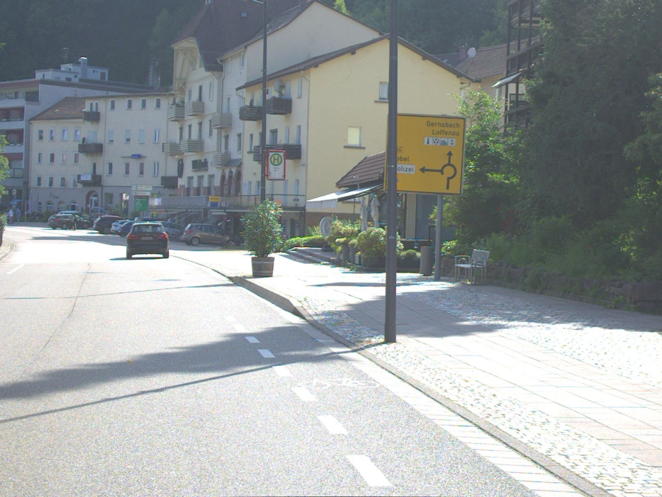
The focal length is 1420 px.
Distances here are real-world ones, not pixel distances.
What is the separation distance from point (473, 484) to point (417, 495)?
450 mm

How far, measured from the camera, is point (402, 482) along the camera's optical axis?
8461 millimetres

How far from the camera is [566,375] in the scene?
14947 millimetres

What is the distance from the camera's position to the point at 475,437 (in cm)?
1032

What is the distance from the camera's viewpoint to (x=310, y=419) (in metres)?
11.2

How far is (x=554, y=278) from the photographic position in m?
29.5

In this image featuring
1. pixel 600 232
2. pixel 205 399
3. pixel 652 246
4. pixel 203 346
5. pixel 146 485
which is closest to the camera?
pixel 146 485

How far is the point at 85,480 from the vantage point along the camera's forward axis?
8.46 m

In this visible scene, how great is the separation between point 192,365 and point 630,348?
5.67 metres

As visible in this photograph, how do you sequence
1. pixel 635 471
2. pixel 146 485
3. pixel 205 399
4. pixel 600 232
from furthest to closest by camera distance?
pixel 600 232 > pixel 205 399 > pixel 635 471 > pixel 146 485

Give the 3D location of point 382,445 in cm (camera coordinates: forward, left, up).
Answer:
(984, -36, -136)

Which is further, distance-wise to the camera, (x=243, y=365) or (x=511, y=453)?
(x=243, y=365)

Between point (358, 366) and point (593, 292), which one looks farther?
point (593, 292)

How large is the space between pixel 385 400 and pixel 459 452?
9.68 ft

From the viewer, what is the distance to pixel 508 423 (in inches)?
437

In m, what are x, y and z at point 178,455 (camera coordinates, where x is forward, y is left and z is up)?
(9.44, 1.01, -1.37)

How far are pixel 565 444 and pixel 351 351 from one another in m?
7.43

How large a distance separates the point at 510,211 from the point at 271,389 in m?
26.5

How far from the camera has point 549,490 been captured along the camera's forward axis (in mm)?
8249

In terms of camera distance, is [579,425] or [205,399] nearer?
[579,425]

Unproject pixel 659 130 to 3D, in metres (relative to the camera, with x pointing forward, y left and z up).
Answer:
(29.49, -6.83, 2.44)

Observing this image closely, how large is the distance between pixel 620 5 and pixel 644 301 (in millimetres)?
8099

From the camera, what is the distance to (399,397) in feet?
41.5
